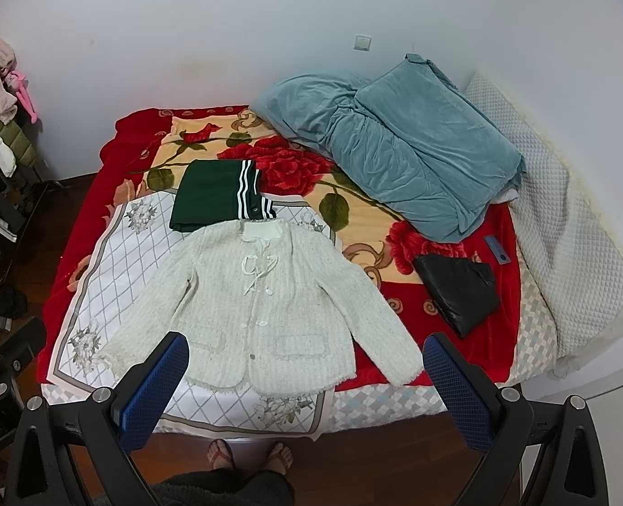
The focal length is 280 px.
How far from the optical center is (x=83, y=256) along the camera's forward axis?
0.730 metres

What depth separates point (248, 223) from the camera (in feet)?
2.866

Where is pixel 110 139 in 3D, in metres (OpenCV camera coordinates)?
(-1.233, -0.699, 1.272)

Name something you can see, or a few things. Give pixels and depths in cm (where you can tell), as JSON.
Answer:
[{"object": "dark wood floor", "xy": [376, 468], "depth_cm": 86.7}, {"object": "quilted white cover", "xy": [571, 236]}]

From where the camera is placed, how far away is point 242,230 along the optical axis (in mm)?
868

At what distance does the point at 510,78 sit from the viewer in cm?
115.0

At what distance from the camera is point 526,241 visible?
94.4 centimetres

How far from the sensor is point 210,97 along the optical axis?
123.3cm

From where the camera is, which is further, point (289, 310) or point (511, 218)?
point (511, 218)

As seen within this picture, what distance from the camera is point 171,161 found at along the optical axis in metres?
1.035

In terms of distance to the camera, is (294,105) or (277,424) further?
(294,105)

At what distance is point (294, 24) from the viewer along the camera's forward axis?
3.158 feet

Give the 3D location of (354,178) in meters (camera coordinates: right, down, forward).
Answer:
(0.162, -0.281, 1.014)

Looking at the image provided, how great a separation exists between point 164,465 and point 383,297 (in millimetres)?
1077

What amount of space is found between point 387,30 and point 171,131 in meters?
1.179

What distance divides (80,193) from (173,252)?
52.75 inches

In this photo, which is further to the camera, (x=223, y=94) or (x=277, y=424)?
(x=223, y=94)

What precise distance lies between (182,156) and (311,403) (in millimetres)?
1061
